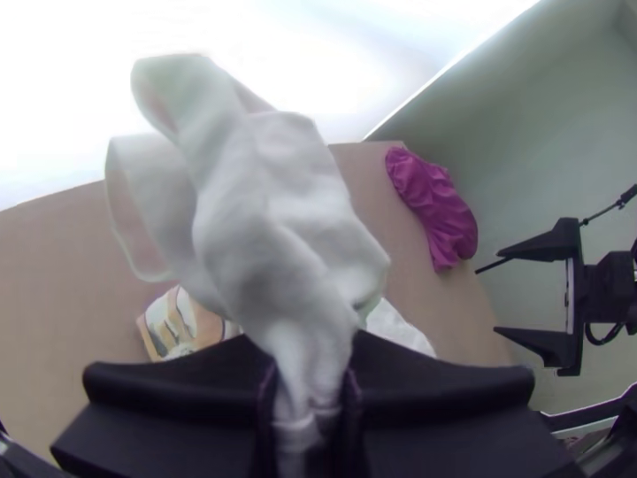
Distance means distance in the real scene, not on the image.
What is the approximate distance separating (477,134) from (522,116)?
1.056ft

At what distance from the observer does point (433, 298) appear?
52.3cm

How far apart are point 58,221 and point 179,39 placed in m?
0.343

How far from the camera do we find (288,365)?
0.221ft

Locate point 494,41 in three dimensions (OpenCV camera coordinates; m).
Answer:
(0.582, -0.649, 0.722)

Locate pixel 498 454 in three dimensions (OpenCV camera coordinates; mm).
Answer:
(26, 31, 30)

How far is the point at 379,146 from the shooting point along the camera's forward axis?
633mm

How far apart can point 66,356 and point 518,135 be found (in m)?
1.975

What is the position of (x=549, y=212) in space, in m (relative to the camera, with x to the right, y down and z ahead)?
(1.315, -0.159, 1.364)

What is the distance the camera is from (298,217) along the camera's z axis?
0.300 ft

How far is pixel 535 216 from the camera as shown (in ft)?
4.720

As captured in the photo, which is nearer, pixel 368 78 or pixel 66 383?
pixel 66 383

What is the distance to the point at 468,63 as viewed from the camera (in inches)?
32.02

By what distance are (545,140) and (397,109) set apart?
1046mm

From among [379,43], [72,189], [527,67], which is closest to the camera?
[72,189]

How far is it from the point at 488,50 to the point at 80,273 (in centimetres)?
117.7

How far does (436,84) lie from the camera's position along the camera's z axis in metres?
0.905

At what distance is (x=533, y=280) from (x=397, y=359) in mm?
1913

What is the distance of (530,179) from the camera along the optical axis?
1.427 metres

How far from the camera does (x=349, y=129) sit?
98.7 cm

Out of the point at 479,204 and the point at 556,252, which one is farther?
the point at 479,204

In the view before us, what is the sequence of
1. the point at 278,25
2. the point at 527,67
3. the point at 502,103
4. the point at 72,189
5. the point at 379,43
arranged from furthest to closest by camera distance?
the point at 502,103
the point at 527,67
the point at 379,43
the point at 278,25
the point at 72,189

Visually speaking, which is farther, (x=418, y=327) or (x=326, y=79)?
(x=326, y=79)
